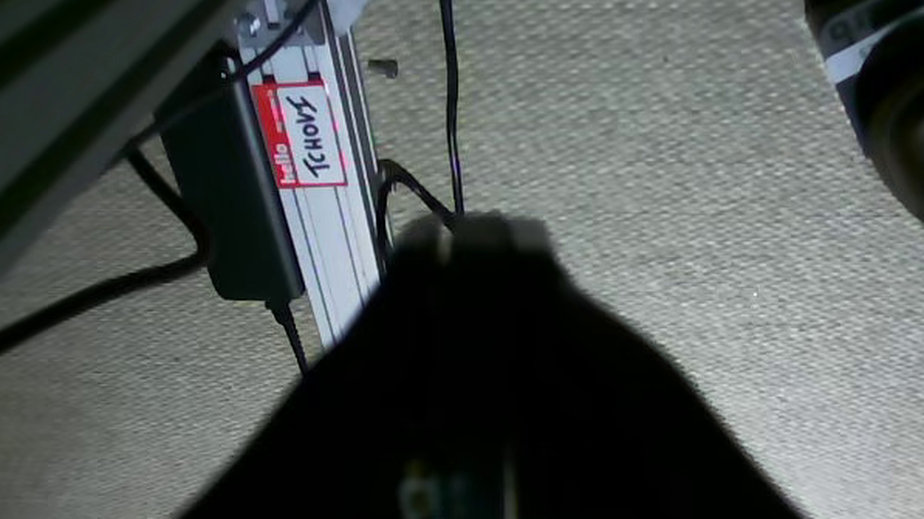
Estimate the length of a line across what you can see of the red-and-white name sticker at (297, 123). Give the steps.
True span ≈ 6.6 cm
Edge pixels: (288, 84), (313, 184)
Span in the image = √((313 − 288)² + (184 − 84)²) = 103 px
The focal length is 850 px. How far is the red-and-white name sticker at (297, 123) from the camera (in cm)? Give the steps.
Depth = focal length × true span ÷ span in the image = 850 × 6.6 ÷ 103 = 54.5 cm
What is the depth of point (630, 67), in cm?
56.4
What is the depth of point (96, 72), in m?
0.264
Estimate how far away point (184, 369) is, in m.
0.765
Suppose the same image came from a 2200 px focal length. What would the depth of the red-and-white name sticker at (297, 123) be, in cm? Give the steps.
Depth = focal length × true span ÷ span in the image = 2200 × 6.6 ÷ 103 = 141.0 cm
